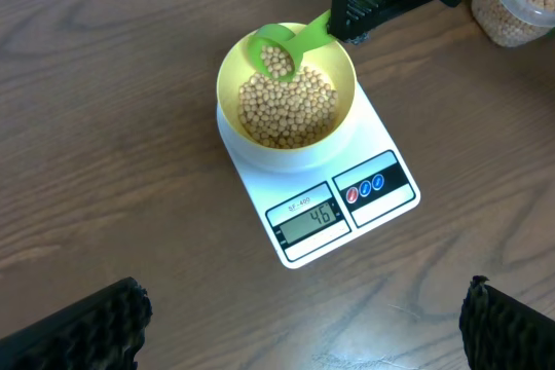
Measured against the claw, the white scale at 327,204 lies right.
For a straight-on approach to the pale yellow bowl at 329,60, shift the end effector 2.0 centimetres to the right and 4.0 centimetres up.
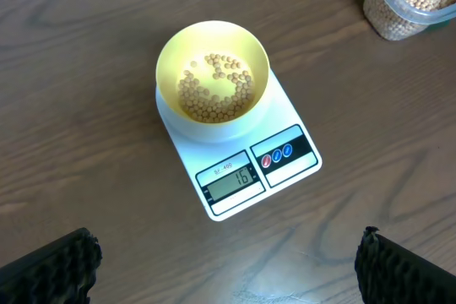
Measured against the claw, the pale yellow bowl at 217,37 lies left.
